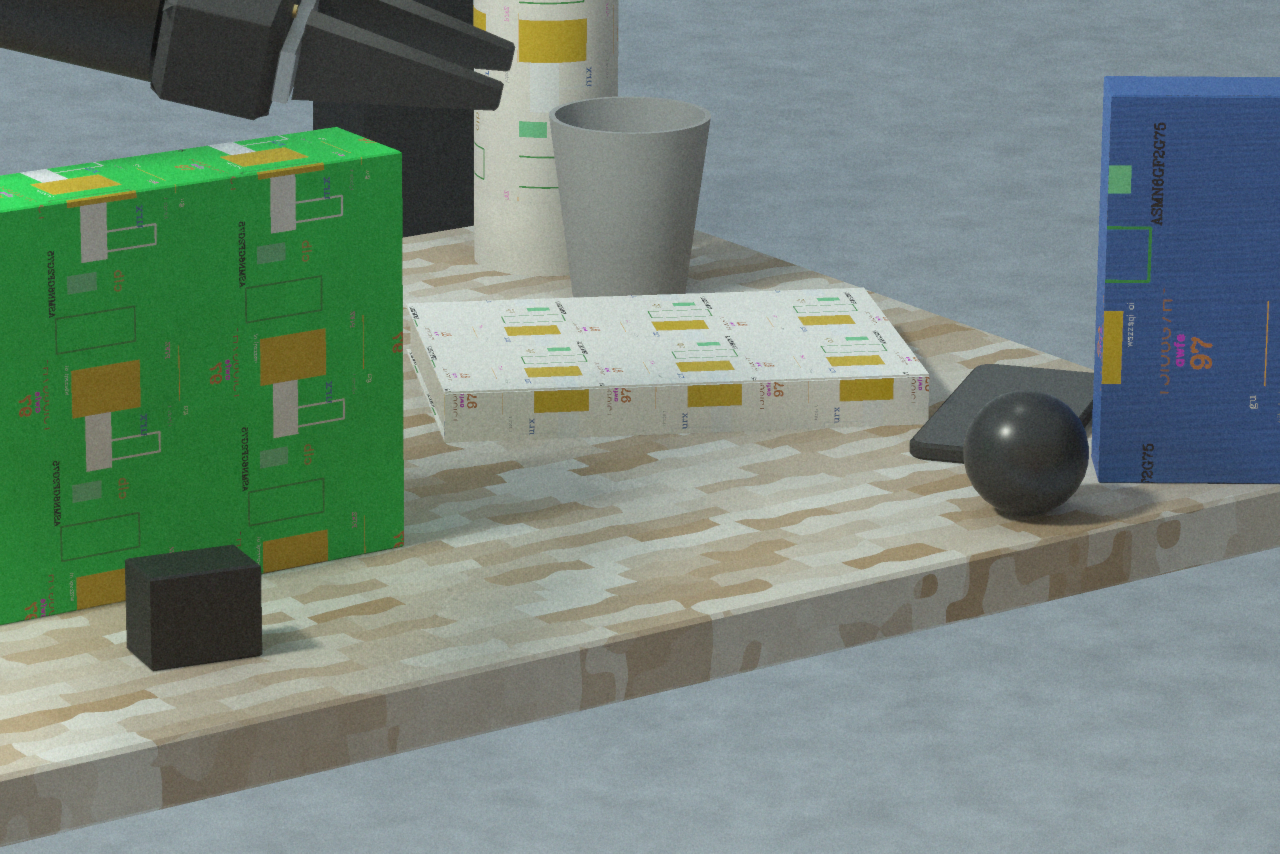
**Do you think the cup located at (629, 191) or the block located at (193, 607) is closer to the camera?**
The block.

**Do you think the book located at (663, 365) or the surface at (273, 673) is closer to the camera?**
The surface at (273, 673).

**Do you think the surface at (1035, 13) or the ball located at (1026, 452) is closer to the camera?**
The ball located at (1026, 452).

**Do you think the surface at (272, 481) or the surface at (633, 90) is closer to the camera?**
The surface at (272, 481).

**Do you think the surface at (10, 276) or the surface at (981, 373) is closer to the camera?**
The surface at (10, 276).

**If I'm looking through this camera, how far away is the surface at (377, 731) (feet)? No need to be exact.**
7 ft.

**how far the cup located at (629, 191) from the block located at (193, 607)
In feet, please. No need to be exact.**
2 ft.

